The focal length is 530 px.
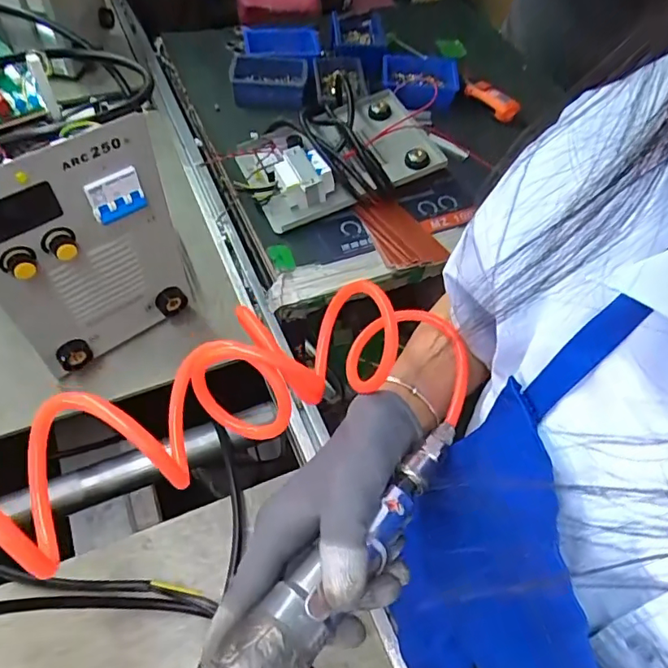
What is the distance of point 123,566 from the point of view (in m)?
0.564

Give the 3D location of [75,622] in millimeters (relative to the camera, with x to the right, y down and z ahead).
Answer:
(-260, 291, 532)

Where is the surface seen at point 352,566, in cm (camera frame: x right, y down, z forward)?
(0.9, 11.6, 26.3)

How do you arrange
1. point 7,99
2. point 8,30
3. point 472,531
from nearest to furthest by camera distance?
point 472,531, point 7,99, point 8,30

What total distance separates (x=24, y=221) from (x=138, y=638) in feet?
1.391

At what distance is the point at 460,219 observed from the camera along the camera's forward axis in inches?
34.36

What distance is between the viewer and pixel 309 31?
1.114m

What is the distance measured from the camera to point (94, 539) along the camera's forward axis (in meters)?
0.811

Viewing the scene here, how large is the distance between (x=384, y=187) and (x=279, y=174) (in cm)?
17.1

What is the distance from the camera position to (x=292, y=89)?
102.9cm

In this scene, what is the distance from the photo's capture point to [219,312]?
2.600 ft

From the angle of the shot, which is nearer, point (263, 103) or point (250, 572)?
point (250, 572)

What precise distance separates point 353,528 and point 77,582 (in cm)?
41.3

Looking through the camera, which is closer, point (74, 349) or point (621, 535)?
point (621, 535)

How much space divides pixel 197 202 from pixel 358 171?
0.291 meters

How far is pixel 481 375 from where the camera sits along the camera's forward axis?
41.9cm

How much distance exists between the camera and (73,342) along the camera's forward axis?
64.6 centimetres

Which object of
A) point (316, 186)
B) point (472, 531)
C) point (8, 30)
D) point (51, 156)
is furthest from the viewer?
point (8, 30)

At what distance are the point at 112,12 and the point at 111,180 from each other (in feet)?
3.367

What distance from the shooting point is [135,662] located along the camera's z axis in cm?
52.1

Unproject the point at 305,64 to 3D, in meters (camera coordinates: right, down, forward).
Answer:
(-0.054, -0.519, 1.017)

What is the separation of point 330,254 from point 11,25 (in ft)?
2.657
